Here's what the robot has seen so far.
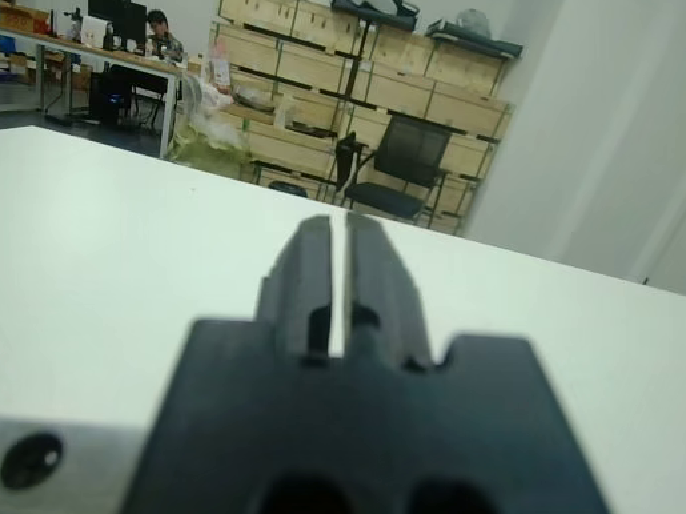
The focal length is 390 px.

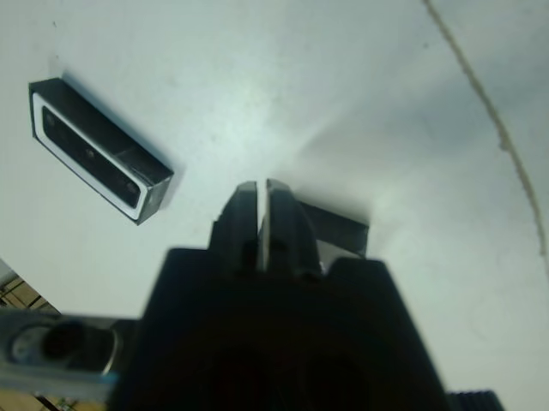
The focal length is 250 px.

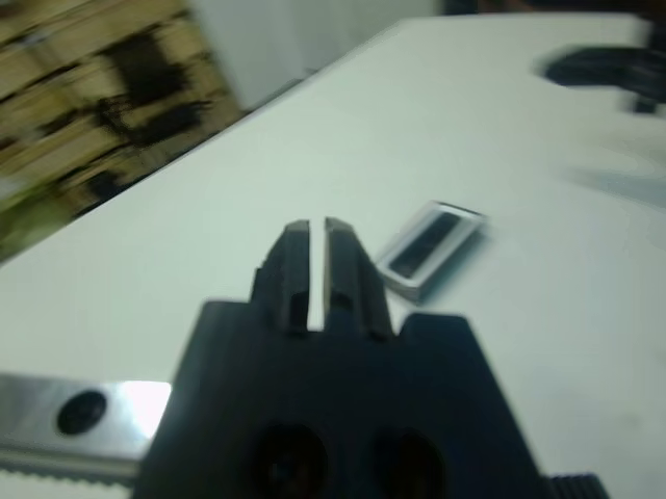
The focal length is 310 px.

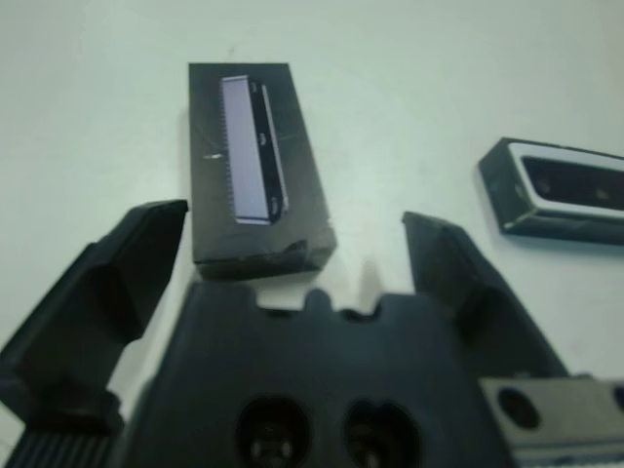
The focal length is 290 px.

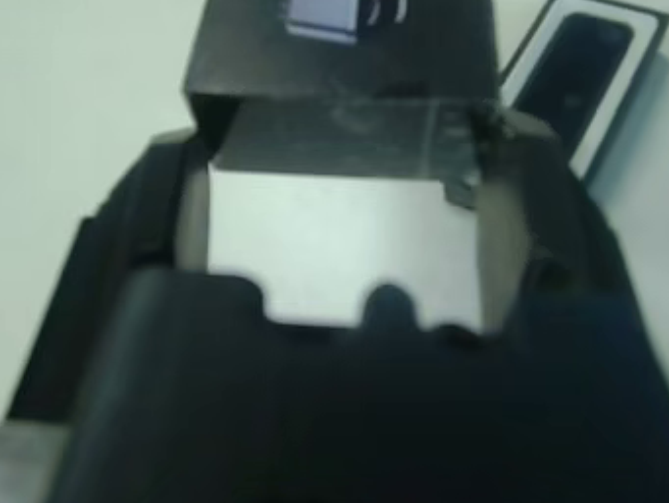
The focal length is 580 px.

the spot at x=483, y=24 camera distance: 0.10 metres
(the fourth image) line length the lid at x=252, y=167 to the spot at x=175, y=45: 0.13 metres
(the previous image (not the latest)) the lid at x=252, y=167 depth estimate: 0.12 metres
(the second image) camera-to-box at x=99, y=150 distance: 0.16 metres
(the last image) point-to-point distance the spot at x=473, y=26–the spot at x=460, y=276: 0.14 metres
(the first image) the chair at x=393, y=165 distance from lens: 2.51 metres
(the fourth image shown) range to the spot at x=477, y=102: 0.20 metres
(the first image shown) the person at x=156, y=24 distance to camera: 3.12 metres
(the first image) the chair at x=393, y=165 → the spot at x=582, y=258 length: 1.43 metres
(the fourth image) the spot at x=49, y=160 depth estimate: 0.14 metres
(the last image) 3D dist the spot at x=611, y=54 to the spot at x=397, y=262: 0.12 metres
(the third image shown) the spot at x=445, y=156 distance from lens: 0.39 metres
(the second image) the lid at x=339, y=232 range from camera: 0.13 metres
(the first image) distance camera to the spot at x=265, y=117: 2.61 metres
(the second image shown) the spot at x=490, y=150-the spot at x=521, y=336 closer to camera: The spot at x=490, y=150
